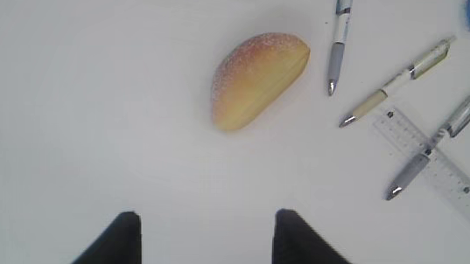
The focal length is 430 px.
the bread forward distance from tips along the gripper's axis ... 287 mm
the pen @ (437, 55) forward distance from tips along the gripper's axis ... 329 mm
the ruler forward distance from tips along the gripper's axis ... 271 mm
the pen @ (437, 55) offset from gripper (L/R) ... right: 231 mm
left or right from the jaws to the ruler ... right
left or right from the jaws to the bread ... right
